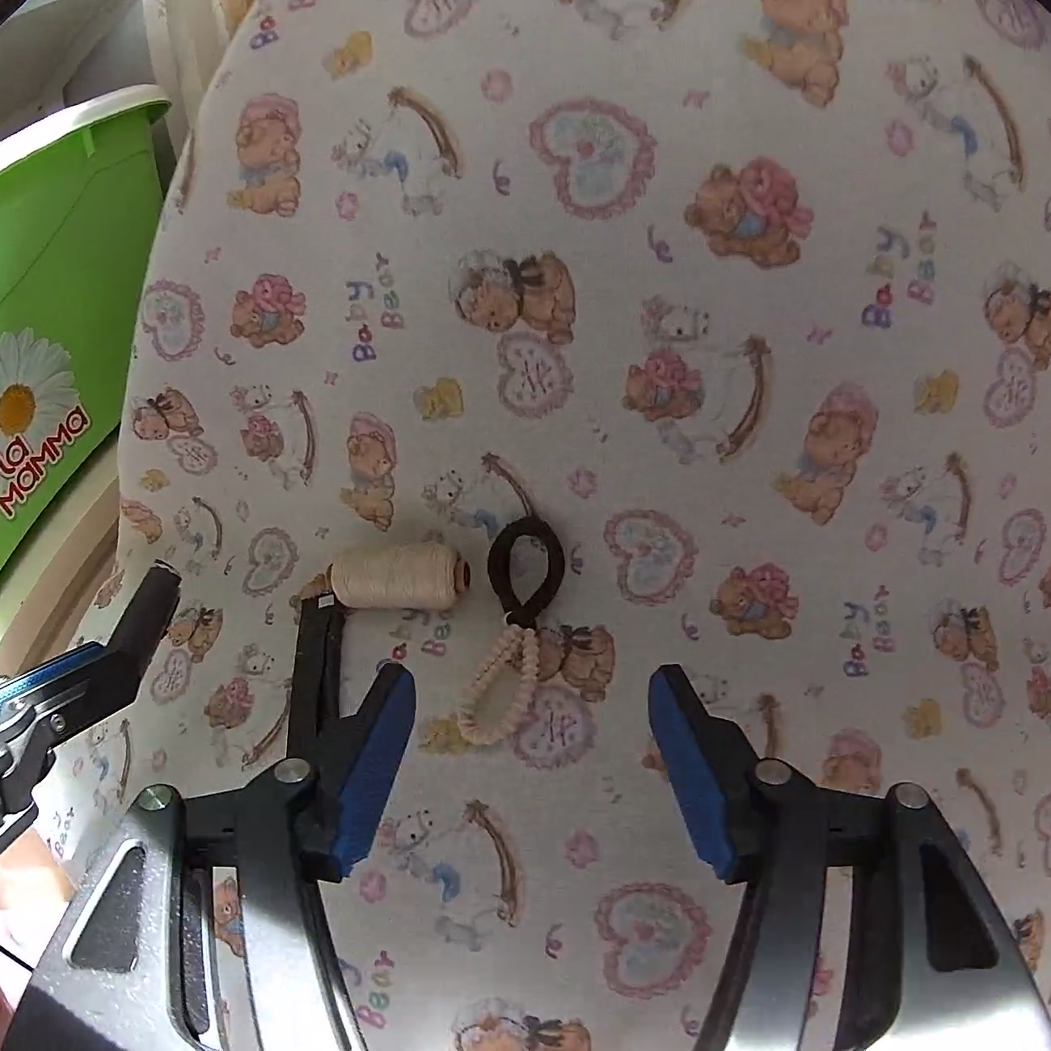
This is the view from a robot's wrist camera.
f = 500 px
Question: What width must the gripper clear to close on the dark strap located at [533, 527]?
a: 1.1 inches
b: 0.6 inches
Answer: a

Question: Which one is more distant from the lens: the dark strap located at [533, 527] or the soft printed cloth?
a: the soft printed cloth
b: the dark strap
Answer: b

